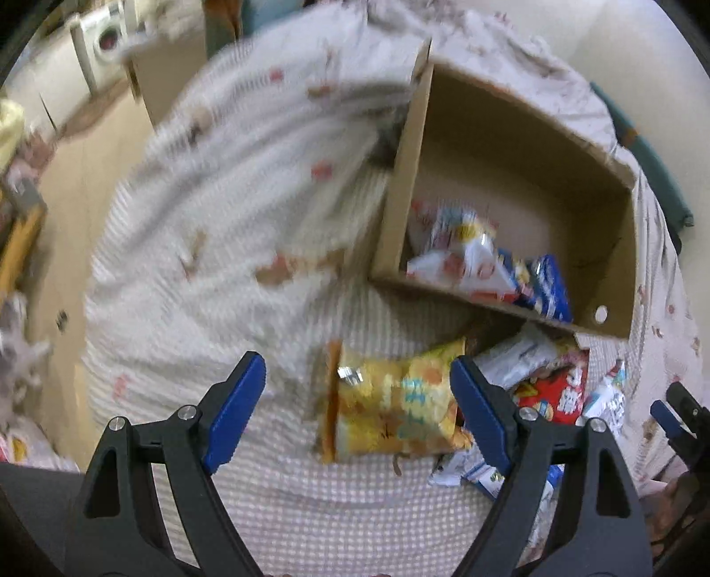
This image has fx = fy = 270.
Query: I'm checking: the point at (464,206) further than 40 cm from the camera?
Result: No
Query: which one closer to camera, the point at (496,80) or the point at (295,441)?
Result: The point at (295,441)
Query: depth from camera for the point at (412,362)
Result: Around 16.9 cm
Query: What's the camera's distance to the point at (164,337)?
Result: Around 17.0 cm
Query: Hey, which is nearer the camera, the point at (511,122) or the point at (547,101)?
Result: The point at (511,122)
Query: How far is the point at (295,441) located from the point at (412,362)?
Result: Around 10.2 cm
